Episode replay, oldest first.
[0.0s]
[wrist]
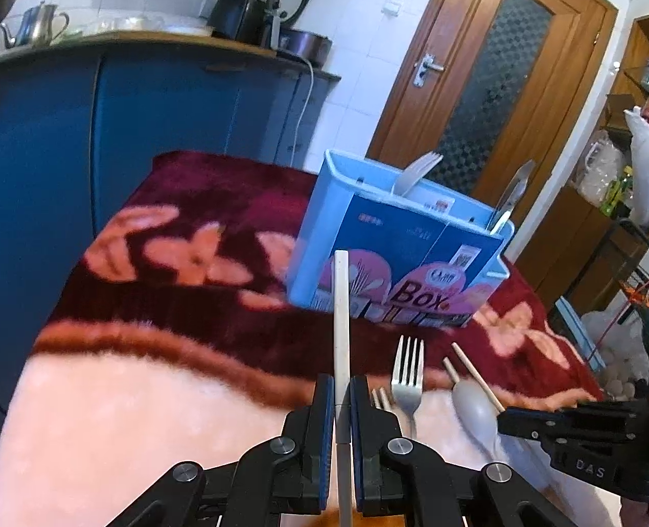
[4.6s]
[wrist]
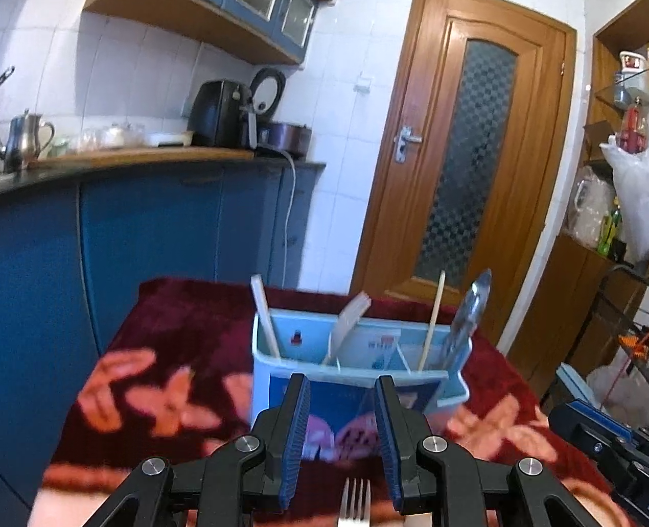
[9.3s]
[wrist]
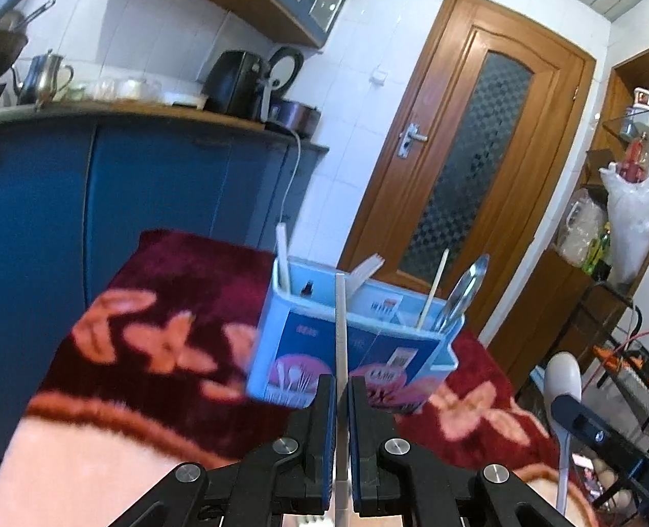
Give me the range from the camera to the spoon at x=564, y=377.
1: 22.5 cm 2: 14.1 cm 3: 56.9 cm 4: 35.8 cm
2
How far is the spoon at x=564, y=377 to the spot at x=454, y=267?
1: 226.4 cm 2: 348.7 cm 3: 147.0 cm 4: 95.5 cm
3
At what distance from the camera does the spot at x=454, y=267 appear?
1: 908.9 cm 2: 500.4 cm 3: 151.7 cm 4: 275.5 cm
3
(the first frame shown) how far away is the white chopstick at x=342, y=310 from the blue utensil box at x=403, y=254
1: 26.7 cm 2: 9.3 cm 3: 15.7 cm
2
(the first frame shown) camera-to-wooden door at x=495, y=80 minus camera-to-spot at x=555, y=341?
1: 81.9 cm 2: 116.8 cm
1
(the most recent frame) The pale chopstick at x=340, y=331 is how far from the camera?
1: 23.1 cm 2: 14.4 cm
2
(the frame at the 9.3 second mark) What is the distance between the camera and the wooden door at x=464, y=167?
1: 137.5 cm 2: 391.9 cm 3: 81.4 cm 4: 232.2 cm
1
